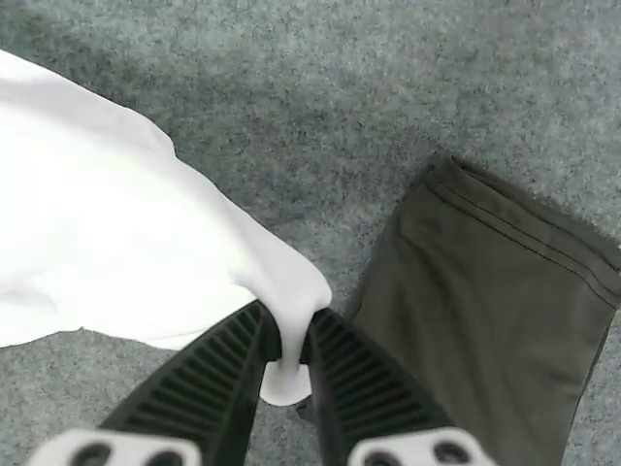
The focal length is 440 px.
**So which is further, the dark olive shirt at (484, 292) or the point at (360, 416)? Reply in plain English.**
The dark olive shirt at (484, 292) is more distant.

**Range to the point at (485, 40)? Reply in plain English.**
Close to 26.1 centimetres.

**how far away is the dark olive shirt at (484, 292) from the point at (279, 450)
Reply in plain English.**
I get 15.6 centimetres.

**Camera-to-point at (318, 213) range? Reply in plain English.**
Somewhere near 25.6 centimetres.

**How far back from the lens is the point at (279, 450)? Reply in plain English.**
Looks like 26.8 centimetres.

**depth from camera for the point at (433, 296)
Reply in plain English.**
Its depth is about 25.4 centimetres.

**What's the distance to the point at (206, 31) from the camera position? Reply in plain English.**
The depth is 24.1 centimetres.

